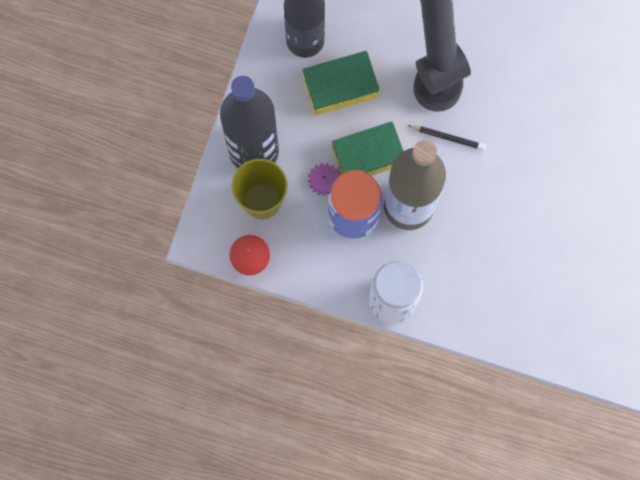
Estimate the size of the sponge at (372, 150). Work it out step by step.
Physical span ≈ 9.9 cm
Edges: (337, 163), (399, 142)
Span in the image = √((399 - 337)² + (163 - 142)²) = 65 px
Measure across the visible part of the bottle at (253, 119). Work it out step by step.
Physical span ≈ 7.2 cm
Edges: (222, 124), (274, 116)
Span in the image = √((274 - 222)² + (124 - 116)²) = 53 px
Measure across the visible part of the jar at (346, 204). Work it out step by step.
Physical span ≈ 7.3 cm
Edges: (328, 204), (380, 204)
Span in the image = 380 - 328 = 52 px
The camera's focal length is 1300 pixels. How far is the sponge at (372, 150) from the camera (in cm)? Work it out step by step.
Depth = focal length · physical span / span in the image = 1300 · 9.9 / 65 = 198.0 cm
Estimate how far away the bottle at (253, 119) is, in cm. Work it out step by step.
Depth = focal length · physical span / span in the image = 1300 · 7.2 / 53 = 176.6 cm
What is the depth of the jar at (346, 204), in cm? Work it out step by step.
Depth = focal length · physical span / span in the image = 1300 · 7.3 / 52 = 182.5 cm
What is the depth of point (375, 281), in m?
1.787
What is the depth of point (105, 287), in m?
2.865
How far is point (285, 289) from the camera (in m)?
1.926
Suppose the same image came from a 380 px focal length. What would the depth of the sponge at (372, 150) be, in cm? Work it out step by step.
Depth = focal length · physical span / span in the image = 380 · 9.9 / 65 = 57.9 cm
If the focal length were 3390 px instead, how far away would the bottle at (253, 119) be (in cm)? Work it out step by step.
Depth = focal length · physical span / span in the image = 3390 · 7.2 / 53 = 460.5 cm
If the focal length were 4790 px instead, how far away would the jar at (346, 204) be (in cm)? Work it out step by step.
Depth = focal length · physical span / span in the image = 4790 · 7.3 / 52 = 672.4 cm
